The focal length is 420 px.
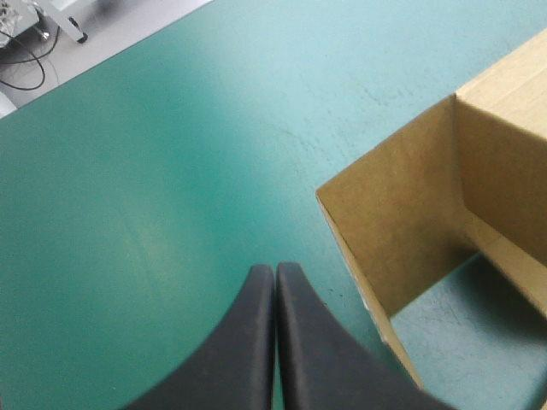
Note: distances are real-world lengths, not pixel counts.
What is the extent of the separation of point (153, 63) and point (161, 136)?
12.1 cm

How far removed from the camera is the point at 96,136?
0.56 meters

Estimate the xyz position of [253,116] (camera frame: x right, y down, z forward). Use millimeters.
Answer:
(-20, -81, 503)

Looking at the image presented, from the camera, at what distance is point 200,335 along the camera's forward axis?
16.48 inches

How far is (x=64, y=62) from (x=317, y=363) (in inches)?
76.95

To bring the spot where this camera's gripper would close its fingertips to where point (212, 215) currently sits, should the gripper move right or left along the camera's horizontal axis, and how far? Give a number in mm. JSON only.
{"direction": "left", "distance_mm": 66}

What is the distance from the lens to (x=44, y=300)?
482 millimetres

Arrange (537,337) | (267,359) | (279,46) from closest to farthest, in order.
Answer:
(267,359) < (537,337) < (279,46)

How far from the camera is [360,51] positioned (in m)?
0.50

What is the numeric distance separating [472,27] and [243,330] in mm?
490

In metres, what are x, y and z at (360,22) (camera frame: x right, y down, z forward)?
(0.108, -0.195, 0.513)

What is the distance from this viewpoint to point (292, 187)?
0.45 metres

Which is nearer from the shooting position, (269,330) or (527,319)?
(269,330)

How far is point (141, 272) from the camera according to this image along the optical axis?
18.25 inches

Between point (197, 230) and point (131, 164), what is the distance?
5.24 inches

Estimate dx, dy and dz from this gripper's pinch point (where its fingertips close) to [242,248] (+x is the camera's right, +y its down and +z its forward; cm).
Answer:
(-3.1, 3.6, 32.2)

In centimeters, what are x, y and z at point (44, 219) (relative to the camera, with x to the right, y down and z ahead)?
(-27.8, 4.3, 52.7)

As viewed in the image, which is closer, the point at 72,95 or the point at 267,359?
the point at 267,359

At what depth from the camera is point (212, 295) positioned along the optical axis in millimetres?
431

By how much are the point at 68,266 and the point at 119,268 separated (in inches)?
2.63

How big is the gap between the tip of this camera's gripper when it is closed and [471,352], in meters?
0.30

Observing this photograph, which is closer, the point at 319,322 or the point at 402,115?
the point at 319,322

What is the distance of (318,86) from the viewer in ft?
1.62

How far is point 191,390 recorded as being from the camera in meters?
0.06

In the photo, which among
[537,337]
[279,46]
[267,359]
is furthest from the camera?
[279,46]

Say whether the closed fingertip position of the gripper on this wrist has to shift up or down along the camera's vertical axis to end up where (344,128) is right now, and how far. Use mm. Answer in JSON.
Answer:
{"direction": "up", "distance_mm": 93}

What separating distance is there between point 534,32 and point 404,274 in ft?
0.99
